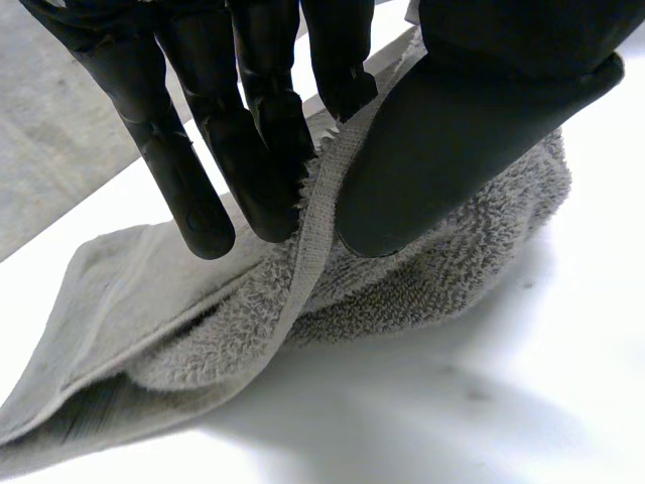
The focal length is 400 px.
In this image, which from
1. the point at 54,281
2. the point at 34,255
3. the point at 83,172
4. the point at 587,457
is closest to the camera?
the point at 587,457

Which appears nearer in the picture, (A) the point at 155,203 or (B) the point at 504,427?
(B) the point at 504,427

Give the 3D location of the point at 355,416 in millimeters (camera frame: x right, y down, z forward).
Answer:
(16, 87, 200)

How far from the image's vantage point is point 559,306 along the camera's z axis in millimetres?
218

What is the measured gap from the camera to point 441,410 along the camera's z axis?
0.631 ft

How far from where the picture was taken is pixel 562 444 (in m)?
0.171

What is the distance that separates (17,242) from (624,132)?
75.8 centimetres

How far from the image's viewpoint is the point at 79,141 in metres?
0.626

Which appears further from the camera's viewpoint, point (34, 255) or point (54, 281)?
point (34, 255)

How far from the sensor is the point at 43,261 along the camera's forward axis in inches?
19.16

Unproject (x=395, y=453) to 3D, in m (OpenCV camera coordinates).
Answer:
(0.034, 0.097, 0.183)

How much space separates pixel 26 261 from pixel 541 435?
60.4 centimetres

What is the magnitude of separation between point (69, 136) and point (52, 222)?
137 millimetres

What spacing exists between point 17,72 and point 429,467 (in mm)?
708

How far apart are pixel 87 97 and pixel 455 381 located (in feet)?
2.244

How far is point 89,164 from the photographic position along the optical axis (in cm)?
64.1

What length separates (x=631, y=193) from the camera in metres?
0.267

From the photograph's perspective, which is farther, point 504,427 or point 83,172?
point 83,172

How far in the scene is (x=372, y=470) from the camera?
0.180 m

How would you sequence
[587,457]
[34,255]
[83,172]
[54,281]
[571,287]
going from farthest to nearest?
[83,172] → [34,255] → [54,281] → [571,287] → [587,457]

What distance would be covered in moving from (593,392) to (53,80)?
74.1cm

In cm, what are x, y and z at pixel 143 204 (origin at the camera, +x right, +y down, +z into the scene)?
(-22.4, -5.1, 49.1)

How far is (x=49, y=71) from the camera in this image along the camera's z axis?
584 millimetres
